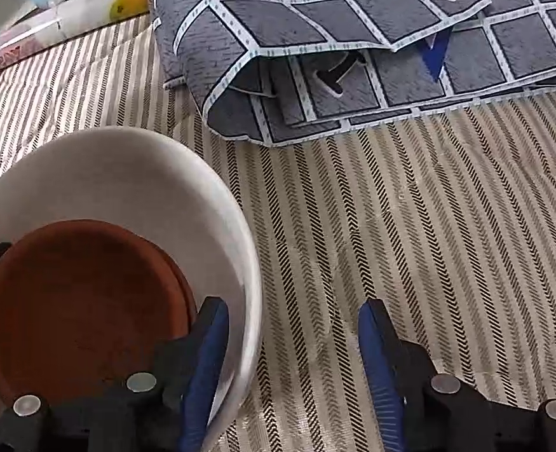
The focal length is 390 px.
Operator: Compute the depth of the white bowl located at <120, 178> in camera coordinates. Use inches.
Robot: 5.1 in
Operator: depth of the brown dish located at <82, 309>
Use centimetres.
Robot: 11.6 cm
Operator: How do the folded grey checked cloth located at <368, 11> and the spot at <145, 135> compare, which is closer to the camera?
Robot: The spot at <145, 135>
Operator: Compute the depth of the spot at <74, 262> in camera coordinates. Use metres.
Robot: 0.117 m
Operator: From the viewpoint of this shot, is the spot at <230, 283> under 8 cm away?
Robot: No
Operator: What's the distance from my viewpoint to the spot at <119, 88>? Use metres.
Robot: 0.216 m
